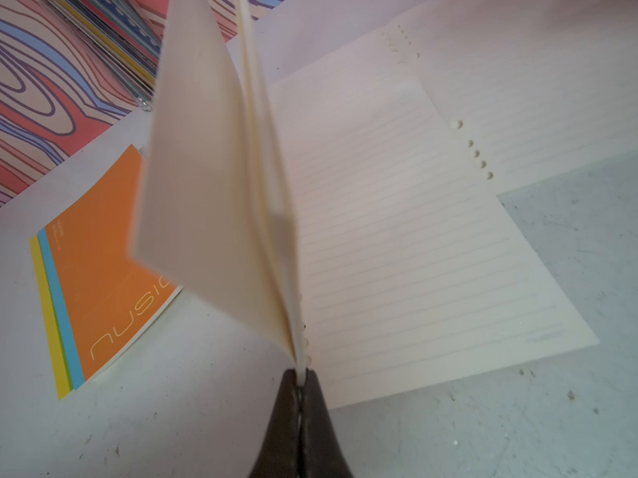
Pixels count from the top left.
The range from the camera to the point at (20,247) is 340 mm.
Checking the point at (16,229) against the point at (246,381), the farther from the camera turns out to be the point at (16,229).
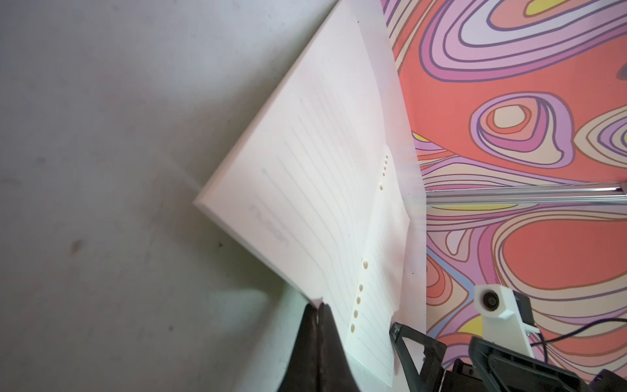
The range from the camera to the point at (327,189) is 124 mm.
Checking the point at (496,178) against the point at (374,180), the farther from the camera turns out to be the point at (496,178).
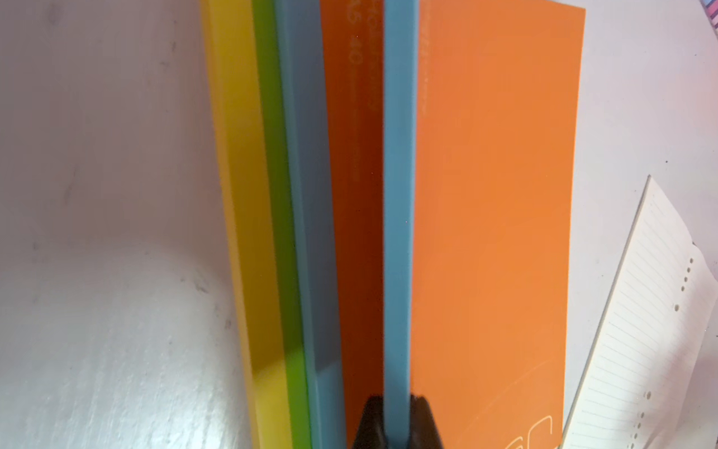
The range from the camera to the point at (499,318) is 154 mm.
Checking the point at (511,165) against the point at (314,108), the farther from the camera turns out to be the point at (511,165).
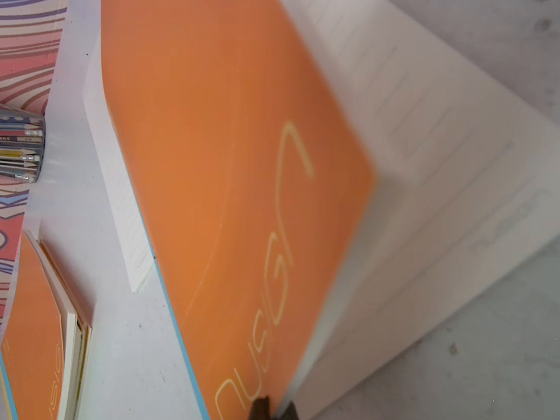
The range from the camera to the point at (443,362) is 87 mm.
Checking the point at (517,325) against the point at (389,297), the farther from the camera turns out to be the point at (389,297).
